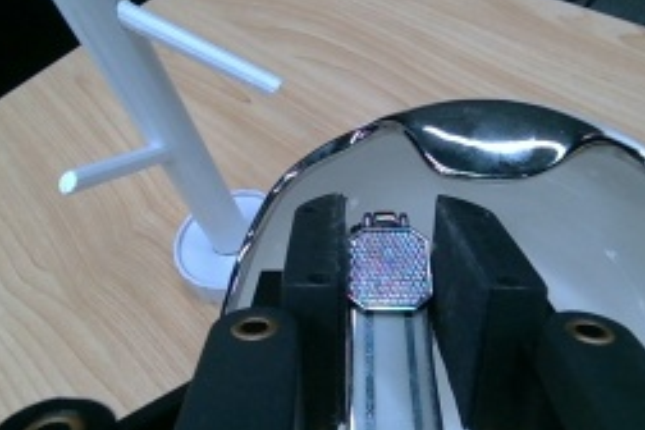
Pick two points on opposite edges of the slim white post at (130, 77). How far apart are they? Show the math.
Physical size ≈ 1.8 cm
Opposite edges: (113, 89), (158, 60)
Size in pixels = √((158 − 113)² + (89 − 60)²) = 54 px
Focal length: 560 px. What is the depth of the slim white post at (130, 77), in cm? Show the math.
Distance from the camera = focal length × physical size / size in pixels = 560 × 1.8 / 54 = 18.7 cm
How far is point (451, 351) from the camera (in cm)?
8.9
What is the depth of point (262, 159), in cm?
31.7
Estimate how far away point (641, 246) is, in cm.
15.0
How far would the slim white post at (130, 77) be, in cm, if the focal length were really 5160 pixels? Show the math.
Distance from the camera = focal length × physical size / size in pixels = 5160 × 1.8 / 54 = 172.0 cm
